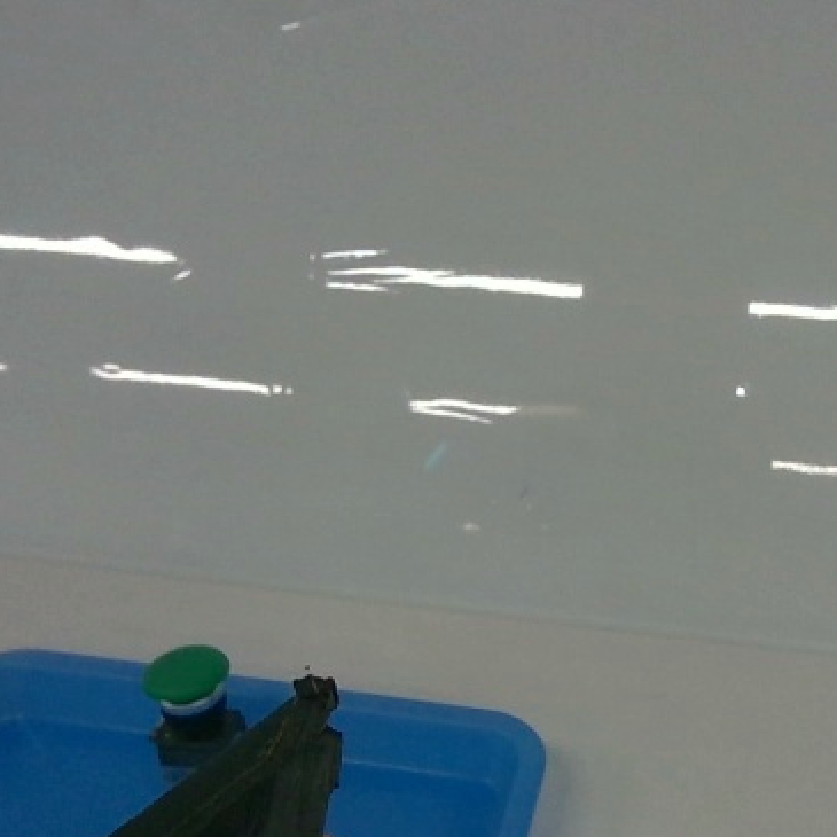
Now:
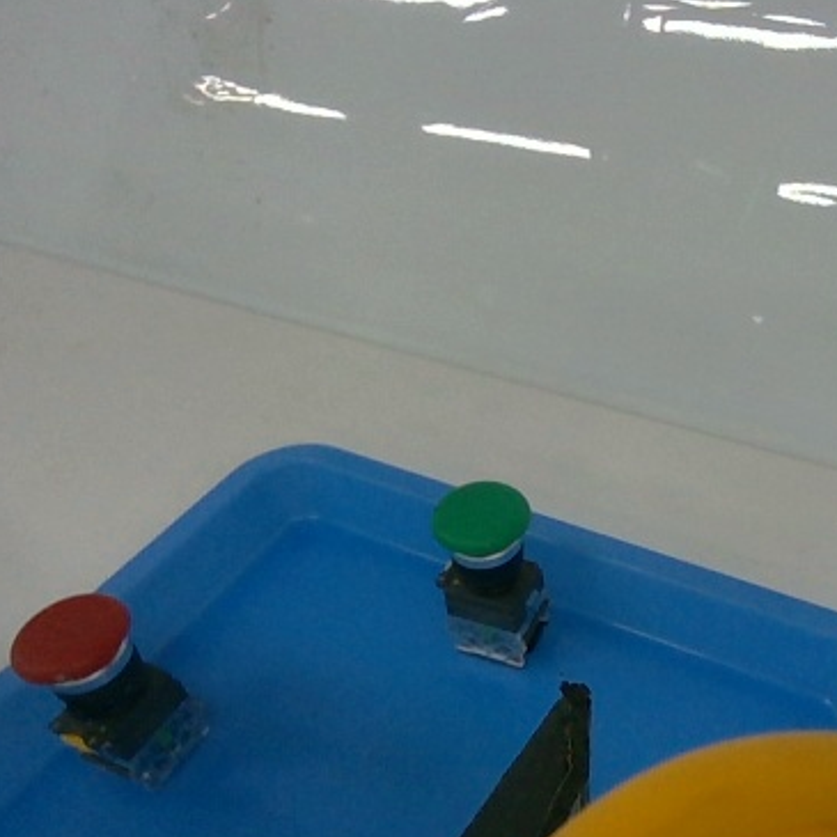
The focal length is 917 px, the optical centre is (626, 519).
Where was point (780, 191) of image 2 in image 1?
[417, 407]
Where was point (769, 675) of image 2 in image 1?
[442, 770]
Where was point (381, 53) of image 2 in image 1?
[67, 318]
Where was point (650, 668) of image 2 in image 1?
[344, 783]
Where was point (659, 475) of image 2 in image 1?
[344, 638]
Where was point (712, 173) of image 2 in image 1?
[362, 397]
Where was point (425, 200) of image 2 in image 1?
[115, 434]
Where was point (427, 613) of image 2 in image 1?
[140, 775]
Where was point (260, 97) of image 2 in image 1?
out of view
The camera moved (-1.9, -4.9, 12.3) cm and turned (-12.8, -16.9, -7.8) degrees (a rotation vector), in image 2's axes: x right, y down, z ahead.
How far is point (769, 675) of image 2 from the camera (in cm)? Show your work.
Same point in image 1: (442, 770)
Lens distortion: small
Corrected for the turn = (442, 770) rotated by (12.8, 16.9, 7.8) degrees = (700, 548)
Parallax in y = 548 - 675 = -127 px
Pixels from centre = 548 - 519 = 29 px
Depth = (focal length * move down - pixels from centre * move ahead) / parallax = (917 * (-4.9) - 29 * 12.3) / (-127) = (-4493.3 - 356.7) / (-127) = -4850 / (-127) = 38.2 cm
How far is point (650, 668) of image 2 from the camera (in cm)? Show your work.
Same point in image 1: (344, 783)
Lens distortion: small
Corrected for the turn = (344, 783) rotated by (12.8, 16.9, 7.8) degrees = (611, 544)
Parallax in y = 544 - 668 = -124 px
Pixels from centre = 544 - 519 = 25 px
Depth = (focal length * move down - pixels from centre * move ahead) / parallax = (917 * (-4.9) - 25 * 12.3) / (-124) = (-4493.3 - 307.5) / (-124) = -4800.8 / (-124) = 38.7 cm
